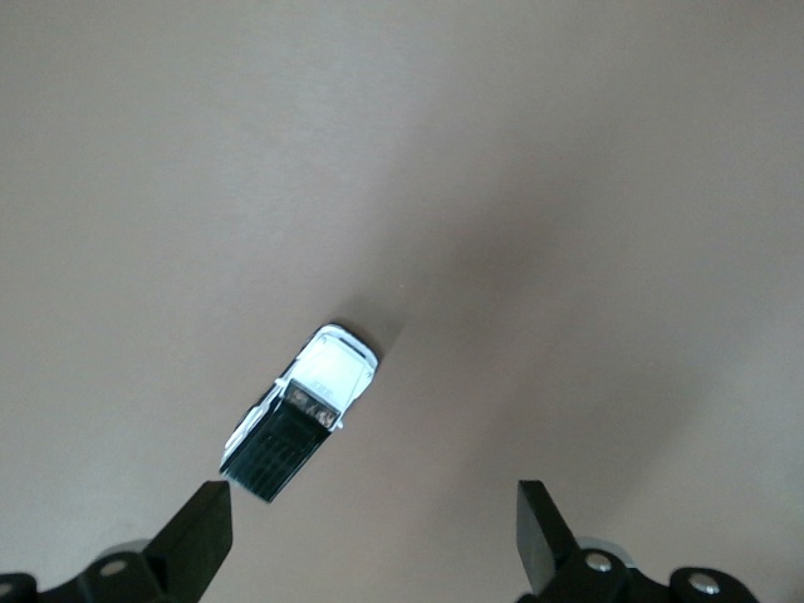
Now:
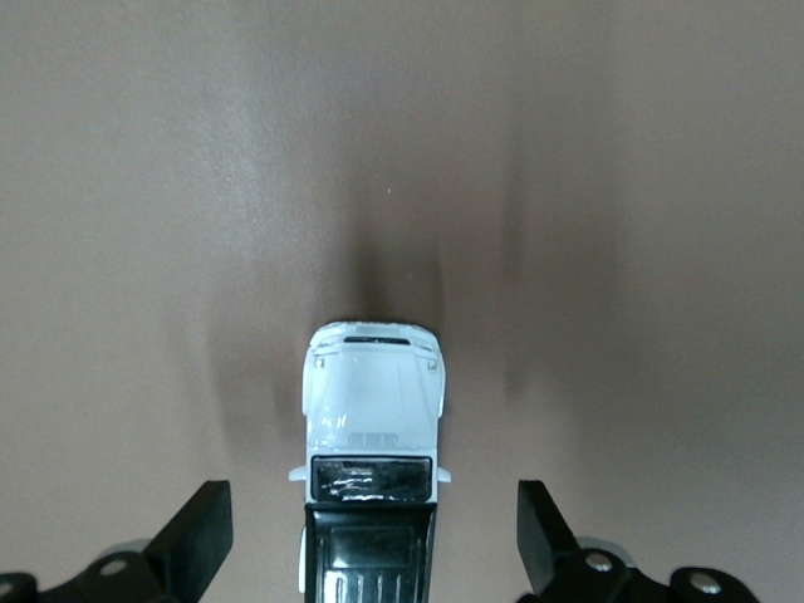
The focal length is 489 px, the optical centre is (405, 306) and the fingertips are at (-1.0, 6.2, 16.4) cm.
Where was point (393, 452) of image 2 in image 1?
[326, 399]
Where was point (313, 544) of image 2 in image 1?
[268, 416]
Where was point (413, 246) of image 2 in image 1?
[396, 316]
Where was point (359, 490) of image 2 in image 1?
[302, 405]
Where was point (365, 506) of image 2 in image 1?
[301, 413]
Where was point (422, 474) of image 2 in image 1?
[332, 417]
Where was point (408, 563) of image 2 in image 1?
[302, 449]
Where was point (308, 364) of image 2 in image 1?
[317, 337]
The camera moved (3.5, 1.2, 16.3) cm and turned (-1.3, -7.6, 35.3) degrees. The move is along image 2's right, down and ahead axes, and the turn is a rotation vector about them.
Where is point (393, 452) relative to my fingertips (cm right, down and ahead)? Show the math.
Same point in image 1: (326, 399)
Lens distortion: small
With the camera's turn undone = (326, 399) rotated by (1.3, 7.6, -35.3) degrees = (452, 397)
Parallax in x = 452 - 393 = 59 px
Pixels from centre = 452 - 405 = 47 px
Depth = (focal length × move right - pixels from centre × move ahead) / parallax = (489 × 3.5 - 47 × 16.3) / 59 = (1711.5 - 766.1) / 59 = 945.4 / 59 = 16.0 cm
Right of the camera = (x - centre x) × depth / focal length = (393 - 405) × 16.0 / 489 = -0.4 cm
Down from the camera = (y - centre y) × depth / focal length = (452 - 306) × 16.0 / 489 = 4.8 cm
Offset = (right, down, depth) - fingertips = (-0.4, 4.8, 16.0) - (-1.0, 6.2, 16.4) = (0.6, -1.4, -0.4) cm
Would closing now pinch that exact spot? maybe
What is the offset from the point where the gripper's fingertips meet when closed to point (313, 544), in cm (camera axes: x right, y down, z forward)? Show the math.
Same point in image 1: (268, 416)
Lens distortion: small
With the camera's turn undone = (268, 416) rotated by (1.3, 7.6, -35.3) degrees = (415, 442)
Parallax in x = 415 - 313 = 102 px
Pixels from centre = 415 - 405 = 10 px
Depth = (focal length × move right - pixels from centre × move ahead) / parallax = (489 × 3.5 - 10 × 16.3) / 102 = (1711.5 - 163) / 102 = 1548.5 / 102 = 15.2 cm
Right of the camera = (x - centre x) × depth / focal length = (313 - 405) × 15.2 / 489 = -2.9 cm
Down from the camera = (y - centre y) × depth / focal length = (544 - 306) × 15.2 / 489 = 7.4 cm
Offset = (right, down, depth) - fingertips = (-2.9, 7.4, 15.2) - (-1.0, 6.2, 16.4) = (-1.9, 1.2, -1.2) cm
Would closing now pinch that exact spot? maybe
